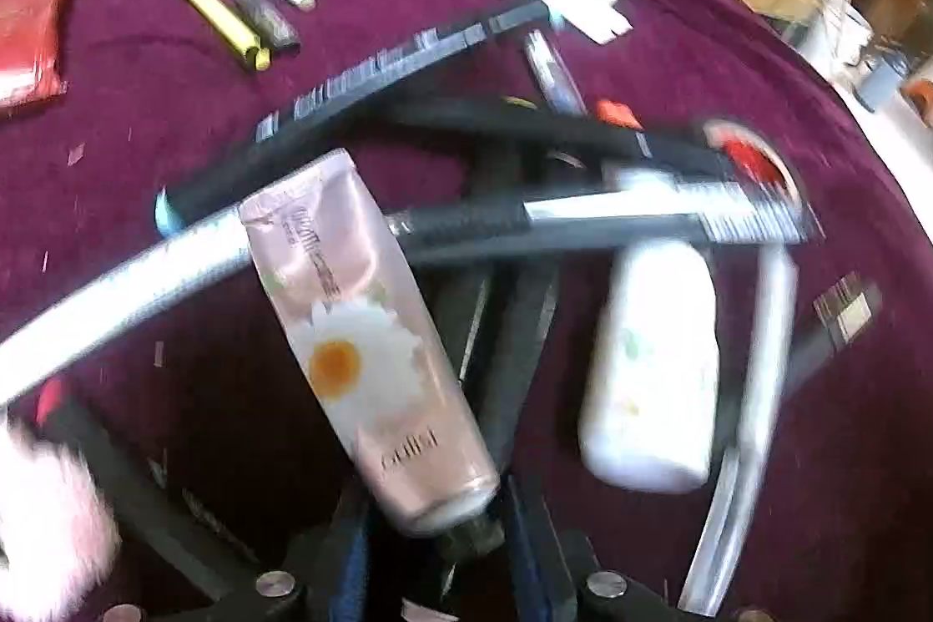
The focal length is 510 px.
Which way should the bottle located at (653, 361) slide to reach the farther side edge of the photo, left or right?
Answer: Left
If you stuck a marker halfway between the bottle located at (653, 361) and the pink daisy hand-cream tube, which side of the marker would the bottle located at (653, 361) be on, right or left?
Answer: Right
